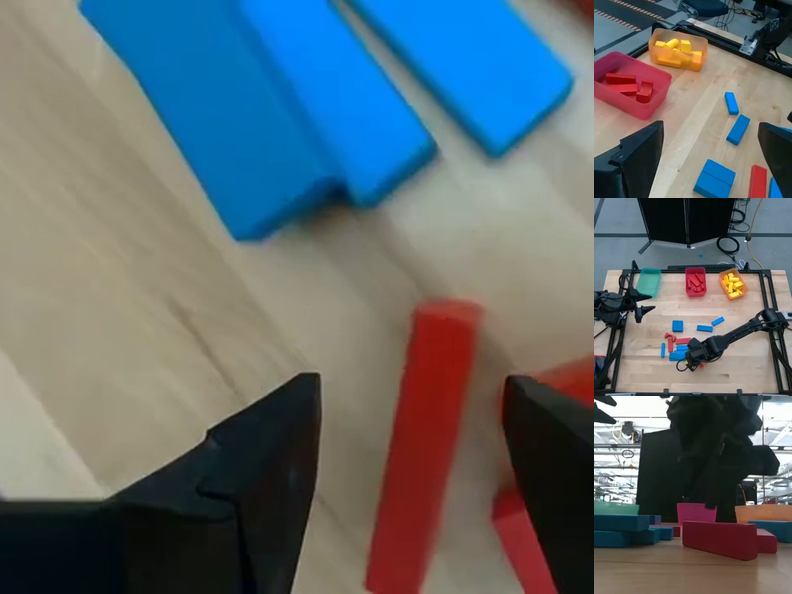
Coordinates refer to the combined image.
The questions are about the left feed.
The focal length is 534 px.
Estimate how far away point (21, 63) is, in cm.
18.0
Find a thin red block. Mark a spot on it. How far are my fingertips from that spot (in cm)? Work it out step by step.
Where the fingertips would meet: at (421, 390), depth: about 10.9 cm
Thin red block: at (425, 438), depth: about 13.0 cm
Forward = object depth - fingertip depth = 13.0 - 10.9 = 2.1 cm
Right of the fingertips: about 0.3 cm
Down from the fingertips: about 1.5 cm
Distance = sqrt(forward^2 + right^2 + down^2) = sqrt(2.1^2 + 0.3^2 + 1.5^2) = 2.6 cm
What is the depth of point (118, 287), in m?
0.180
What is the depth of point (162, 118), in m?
0.134
